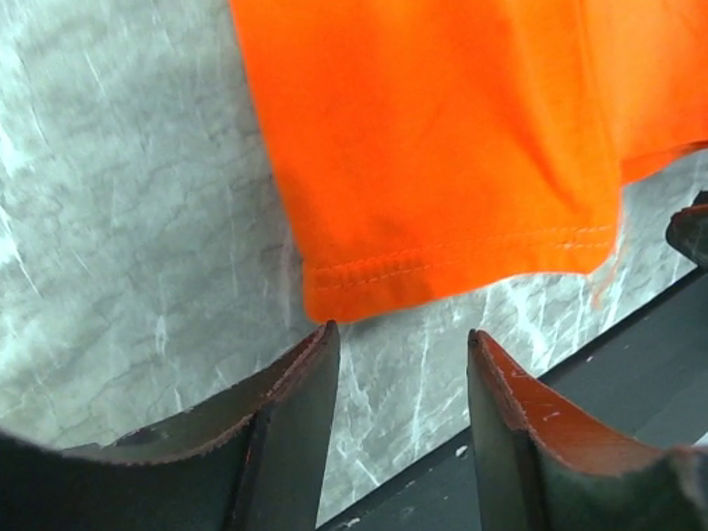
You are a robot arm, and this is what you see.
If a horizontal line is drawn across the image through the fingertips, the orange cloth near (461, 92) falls above it.
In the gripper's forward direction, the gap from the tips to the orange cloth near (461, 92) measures 2.7 inches.
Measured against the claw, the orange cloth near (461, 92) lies right.
